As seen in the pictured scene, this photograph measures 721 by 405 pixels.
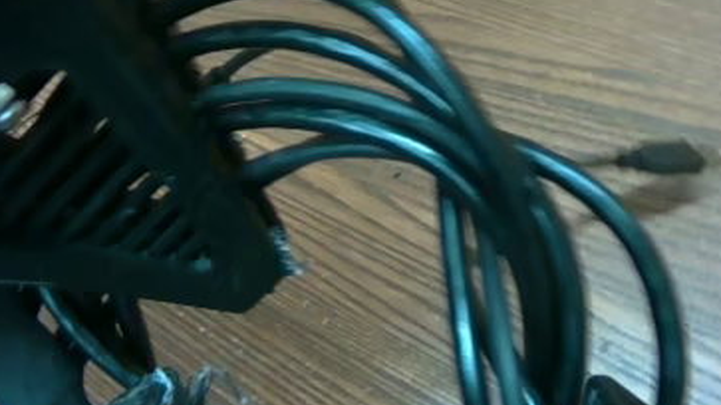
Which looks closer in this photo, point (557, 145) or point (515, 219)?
point (515, 219)

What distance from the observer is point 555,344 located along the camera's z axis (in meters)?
0.103

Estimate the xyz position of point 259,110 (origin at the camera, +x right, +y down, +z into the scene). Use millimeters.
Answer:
(-18, -17, 116)

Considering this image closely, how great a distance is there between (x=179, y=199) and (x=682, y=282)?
0.225 meters

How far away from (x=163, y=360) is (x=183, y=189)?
199mm

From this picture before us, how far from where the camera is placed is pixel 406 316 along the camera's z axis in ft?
0.914

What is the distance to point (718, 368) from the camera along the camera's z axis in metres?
0.244

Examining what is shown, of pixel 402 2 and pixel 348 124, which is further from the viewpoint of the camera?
pixel 402 2

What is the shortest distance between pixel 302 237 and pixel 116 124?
0.210 m

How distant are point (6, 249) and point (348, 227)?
20.5 centimetres

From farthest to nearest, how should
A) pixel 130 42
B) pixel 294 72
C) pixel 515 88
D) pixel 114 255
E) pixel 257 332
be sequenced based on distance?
pixel 294 72 → pixel 515 88 → pixel 257 332 → pixel 114 255 → pixel 130 42

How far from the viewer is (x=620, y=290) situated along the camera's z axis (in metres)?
0.266

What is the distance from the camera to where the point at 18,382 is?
0.434 feet

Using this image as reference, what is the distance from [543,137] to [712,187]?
79 millimetres

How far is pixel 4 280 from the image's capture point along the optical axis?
11.0 cm

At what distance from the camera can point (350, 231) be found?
30.5 cm

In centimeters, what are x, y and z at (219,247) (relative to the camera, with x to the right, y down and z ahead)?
(-2.6, 0.8, 12.2)

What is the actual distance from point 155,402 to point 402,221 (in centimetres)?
22.5

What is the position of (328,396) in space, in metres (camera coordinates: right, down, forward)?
(-0.012, 0.079, 0.268)

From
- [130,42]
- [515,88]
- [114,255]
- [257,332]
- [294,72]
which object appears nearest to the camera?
[130,42]

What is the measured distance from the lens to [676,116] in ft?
0.994

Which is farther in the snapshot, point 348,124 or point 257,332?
point 257,332

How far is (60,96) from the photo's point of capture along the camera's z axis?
3.81 inches
